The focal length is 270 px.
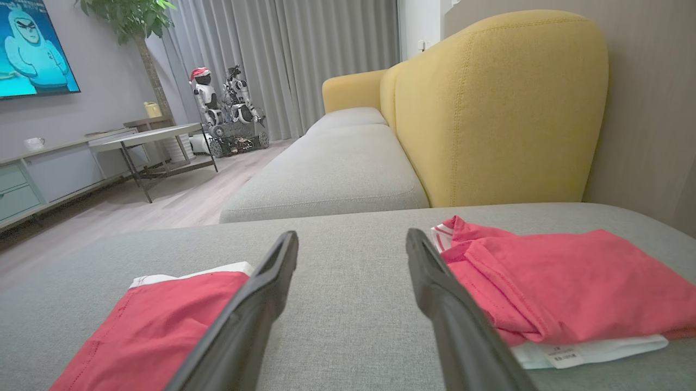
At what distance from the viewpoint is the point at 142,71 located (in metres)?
2.942

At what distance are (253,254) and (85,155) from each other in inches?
101.49

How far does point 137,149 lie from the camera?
8.476ft

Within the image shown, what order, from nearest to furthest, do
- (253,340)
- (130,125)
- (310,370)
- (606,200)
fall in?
(253,340) < (310,370) < (606,200) < (130,125)

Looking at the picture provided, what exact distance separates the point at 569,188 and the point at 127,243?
90.7 cm

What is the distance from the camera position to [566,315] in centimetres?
19.8

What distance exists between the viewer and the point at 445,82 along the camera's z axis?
21.39 inches

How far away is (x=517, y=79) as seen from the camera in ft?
1.550

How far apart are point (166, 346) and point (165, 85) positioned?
414.5cm

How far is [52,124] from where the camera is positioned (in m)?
2.010

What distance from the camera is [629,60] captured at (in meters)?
0.443

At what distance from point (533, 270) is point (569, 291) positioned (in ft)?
0.100

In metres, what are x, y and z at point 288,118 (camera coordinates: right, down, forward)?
(-0.841, -1.393, 3.751)

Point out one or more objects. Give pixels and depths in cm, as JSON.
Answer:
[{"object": "small white care label", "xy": [560, 355], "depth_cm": 18.8}]

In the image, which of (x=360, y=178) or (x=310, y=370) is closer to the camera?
(x=310, y=370)

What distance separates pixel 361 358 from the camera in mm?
221

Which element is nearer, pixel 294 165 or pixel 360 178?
pixel 360 178

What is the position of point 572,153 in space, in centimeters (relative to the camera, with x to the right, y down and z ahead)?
(44.5, -12.8, 52.1)
